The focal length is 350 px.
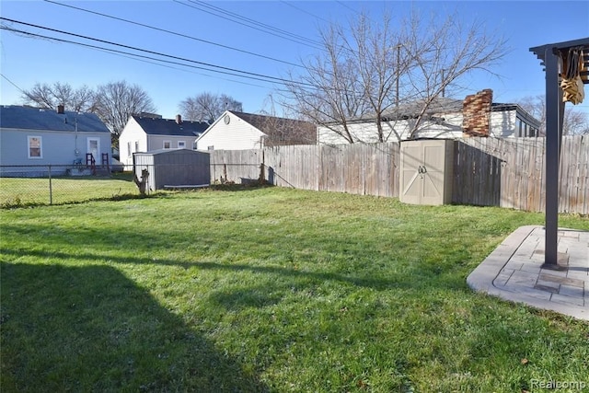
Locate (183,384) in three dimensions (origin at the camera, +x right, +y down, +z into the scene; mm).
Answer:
(-621, 1051, 1956)

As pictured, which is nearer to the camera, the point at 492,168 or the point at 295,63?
the point at 492,168

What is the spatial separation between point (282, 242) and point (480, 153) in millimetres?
5637

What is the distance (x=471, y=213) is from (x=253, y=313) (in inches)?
227

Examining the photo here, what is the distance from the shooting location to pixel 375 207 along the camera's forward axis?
8.25 meters

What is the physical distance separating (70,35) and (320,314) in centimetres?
1024

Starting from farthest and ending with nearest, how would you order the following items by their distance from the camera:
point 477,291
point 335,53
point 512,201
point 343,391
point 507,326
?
point 335,53
point 512,201
point 477,291
point 507,326
point 343,391

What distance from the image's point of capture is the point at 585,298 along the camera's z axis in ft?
9.04

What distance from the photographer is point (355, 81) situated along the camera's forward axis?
12273 millimetres

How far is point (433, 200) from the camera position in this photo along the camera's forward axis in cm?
823

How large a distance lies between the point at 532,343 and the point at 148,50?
1187cm

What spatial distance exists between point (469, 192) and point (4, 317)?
8469mm

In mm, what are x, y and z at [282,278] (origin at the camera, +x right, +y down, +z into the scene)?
(-122, 803, 3428)

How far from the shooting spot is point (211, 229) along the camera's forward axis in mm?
5801

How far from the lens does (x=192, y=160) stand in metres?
13.3

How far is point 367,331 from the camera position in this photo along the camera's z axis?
2.39 m

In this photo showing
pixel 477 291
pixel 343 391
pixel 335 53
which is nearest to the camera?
pixel 343 391

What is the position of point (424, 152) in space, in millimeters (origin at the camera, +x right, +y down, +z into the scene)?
(3082, -1046, 8273)

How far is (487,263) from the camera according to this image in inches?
146

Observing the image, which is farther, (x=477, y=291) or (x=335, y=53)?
(x=335, y=53)

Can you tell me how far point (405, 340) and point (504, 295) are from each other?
118 centimetres

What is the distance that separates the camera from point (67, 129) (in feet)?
70.9
